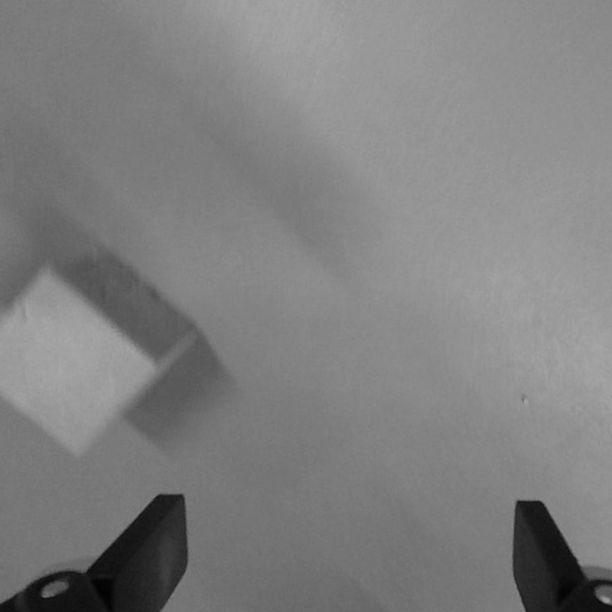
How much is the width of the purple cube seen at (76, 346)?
about 82mm
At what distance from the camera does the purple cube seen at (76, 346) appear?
about 237mm
